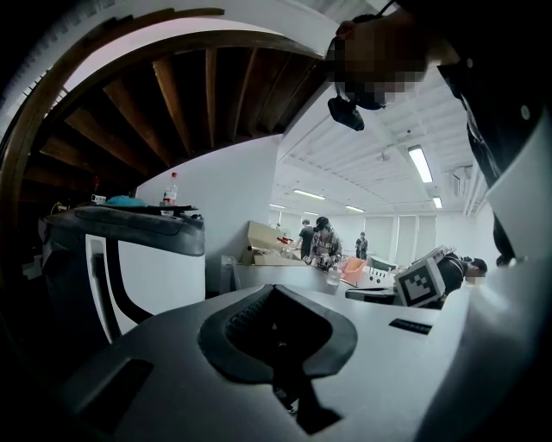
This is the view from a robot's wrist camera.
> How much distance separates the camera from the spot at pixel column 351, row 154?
2.08m
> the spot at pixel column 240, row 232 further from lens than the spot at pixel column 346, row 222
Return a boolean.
false
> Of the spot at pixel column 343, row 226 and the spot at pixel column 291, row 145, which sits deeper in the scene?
the spot at pixel column 343, row 226
